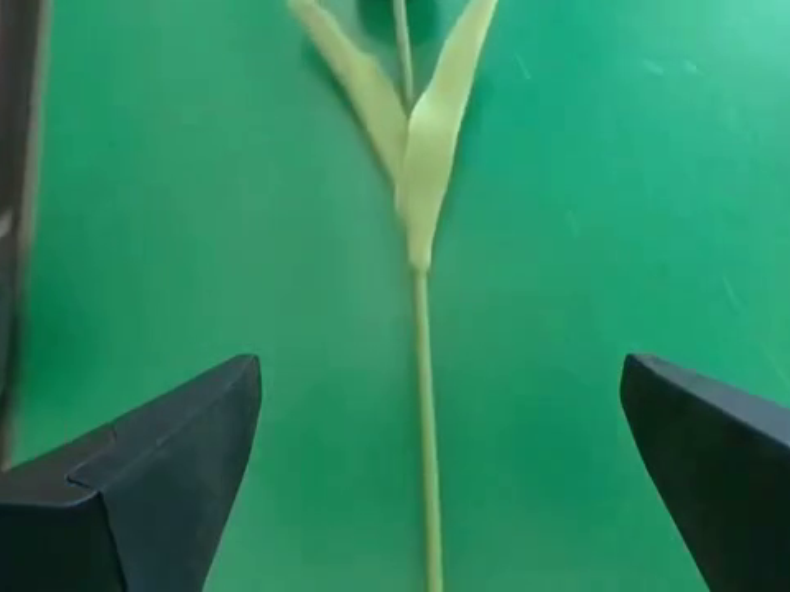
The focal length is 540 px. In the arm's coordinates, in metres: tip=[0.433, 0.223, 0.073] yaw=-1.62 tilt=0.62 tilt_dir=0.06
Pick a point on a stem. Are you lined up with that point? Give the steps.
Stem: pixel (427, 397)
Going straight down, the gripper lands at: (453, 401)
Error right in the picture ≈ -0.009 m
Error up in the picture ≈ 0.002 m
Picture right, in the arm's axes = (cos(yaw), sin(yaw)) = (cos(-1.62), sin(-1.62)) = (-0.049, -0.999)
Picture up, in the arm's axes = (-sin(yaw), cos(yaw)) = (0.999, -0.049)
Move = error right × picture right + error up × picture up = -0.009 × (-0.049, -0.999) + 0.002 × (0.999, -0.049) = (0.002, 0.009) m
New position = tip + move = (0.433, 0.223) + (0.002, 0.009) = (0.435, 0.232) m
Length of the move = √(0.002² + 0.009²) = 0.009 m
Lined up (within 0.02 m)? 0.009 < 0.02, so yes
